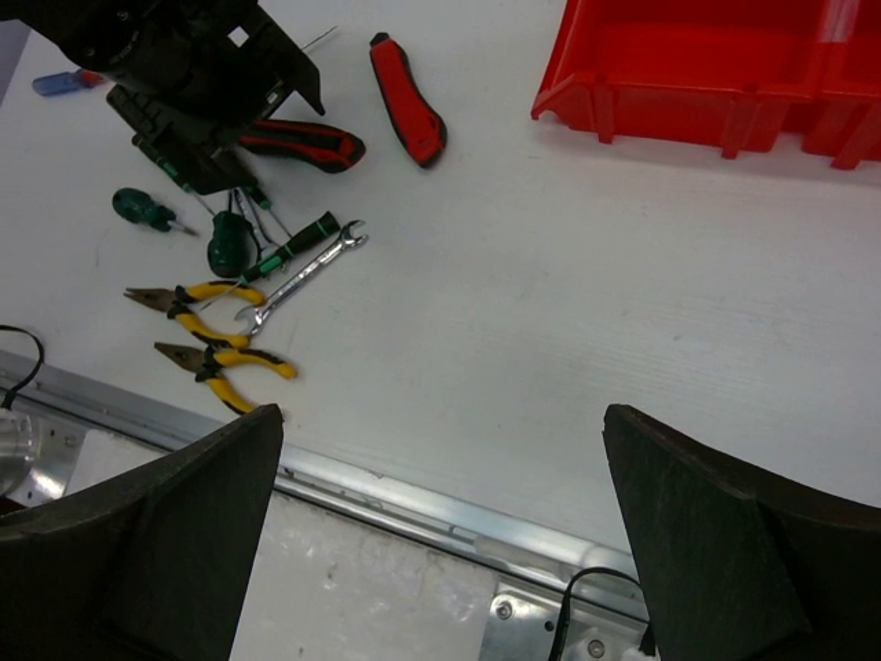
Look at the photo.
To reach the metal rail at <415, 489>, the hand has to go left.
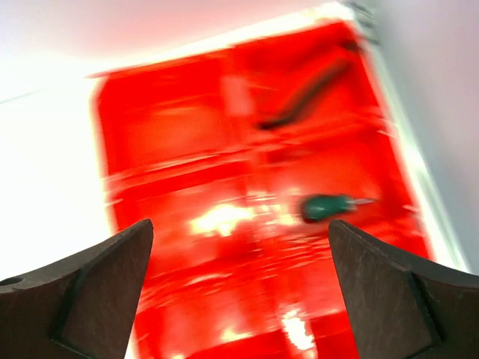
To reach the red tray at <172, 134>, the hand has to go left.
